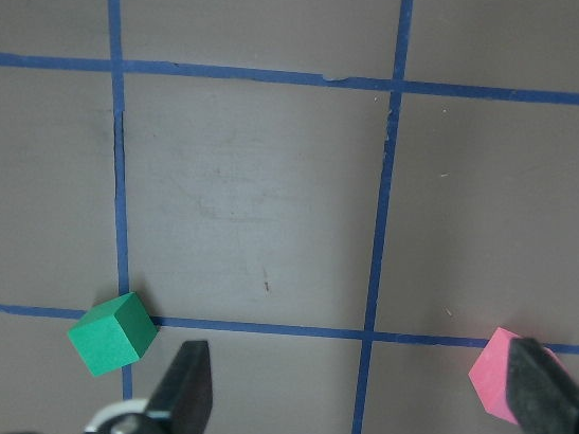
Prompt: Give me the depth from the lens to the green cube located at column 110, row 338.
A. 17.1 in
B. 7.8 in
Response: A.

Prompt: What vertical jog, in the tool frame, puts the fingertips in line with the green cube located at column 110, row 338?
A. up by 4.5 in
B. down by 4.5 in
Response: B.

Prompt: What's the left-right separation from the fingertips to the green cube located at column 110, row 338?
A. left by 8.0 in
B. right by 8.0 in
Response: A.

